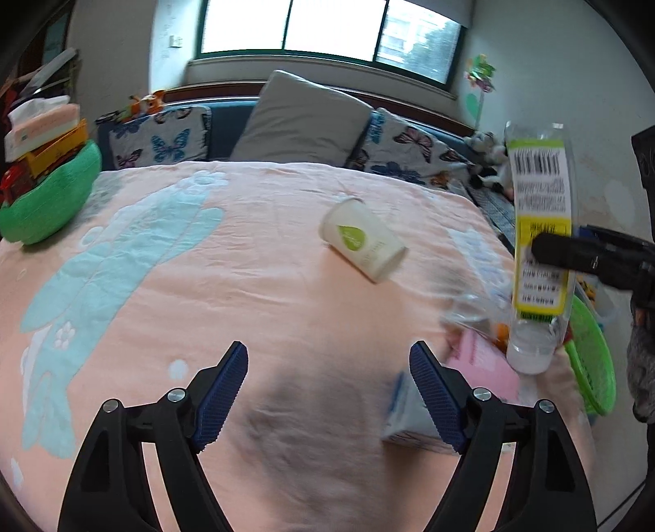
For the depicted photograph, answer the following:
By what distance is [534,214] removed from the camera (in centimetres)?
9.7

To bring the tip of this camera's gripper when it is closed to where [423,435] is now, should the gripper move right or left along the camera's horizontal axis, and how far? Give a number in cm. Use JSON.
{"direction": "right", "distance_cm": 6.5}

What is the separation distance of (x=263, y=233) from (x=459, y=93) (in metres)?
2.02

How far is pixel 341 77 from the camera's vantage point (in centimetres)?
135.8

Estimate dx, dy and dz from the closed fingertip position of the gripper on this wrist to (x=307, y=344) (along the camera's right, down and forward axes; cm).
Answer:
(-1.7, 2.3, 8.7)

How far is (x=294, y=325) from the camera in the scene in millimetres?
228

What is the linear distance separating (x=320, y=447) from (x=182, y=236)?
0.29 metres

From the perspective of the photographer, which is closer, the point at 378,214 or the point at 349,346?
the point at 349,346

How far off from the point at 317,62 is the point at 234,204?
1.67 meters

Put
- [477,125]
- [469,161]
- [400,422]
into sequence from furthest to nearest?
[477,125]
[469,161]
[400,422]

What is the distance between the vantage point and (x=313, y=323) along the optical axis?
23.3cm

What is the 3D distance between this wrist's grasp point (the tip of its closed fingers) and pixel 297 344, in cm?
9.1

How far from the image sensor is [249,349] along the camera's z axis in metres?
0.20

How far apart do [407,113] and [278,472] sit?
1.71 metres

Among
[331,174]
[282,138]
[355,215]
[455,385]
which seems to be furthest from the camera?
[282,138]

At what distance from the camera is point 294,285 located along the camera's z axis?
0.26m

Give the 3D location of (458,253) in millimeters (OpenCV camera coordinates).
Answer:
(209, -41, 360)

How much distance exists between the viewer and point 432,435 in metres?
0.13

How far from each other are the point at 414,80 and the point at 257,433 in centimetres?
212.8

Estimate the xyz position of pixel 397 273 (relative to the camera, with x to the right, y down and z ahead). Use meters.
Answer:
(0.087, -0.006, 0.300)

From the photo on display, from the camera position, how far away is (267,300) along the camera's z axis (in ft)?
0.80

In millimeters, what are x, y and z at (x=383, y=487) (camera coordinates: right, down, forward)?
(43, 156, 137)

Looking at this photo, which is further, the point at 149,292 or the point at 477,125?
the point at 477,125

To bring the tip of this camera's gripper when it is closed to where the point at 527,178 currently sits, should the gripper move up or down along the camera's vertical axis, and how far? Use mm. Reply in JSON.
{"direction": "up", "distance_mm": 87}

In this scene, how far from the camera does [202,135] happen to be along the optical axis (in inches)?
36.40

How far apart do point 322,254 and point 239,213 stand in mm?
139
